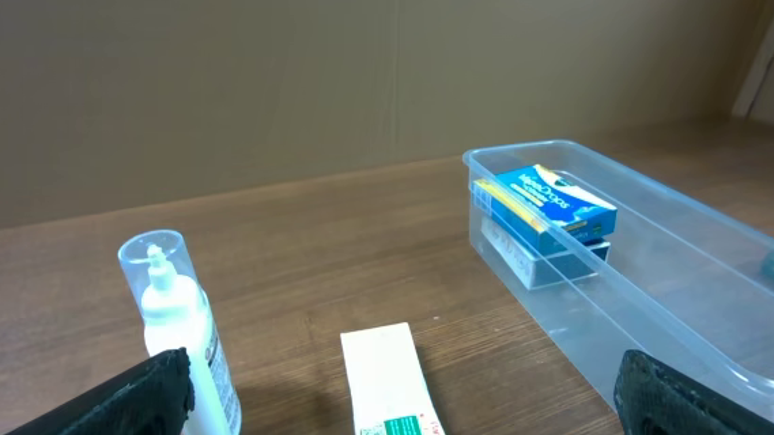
| camera depth of the blue lozenge box at x=573, y=208 | 38 centimetres. |
| the bottle separation from fingertips | 17 centimetres. |
| left or right the blue lozenge box at x=573, y=208 | Right. |
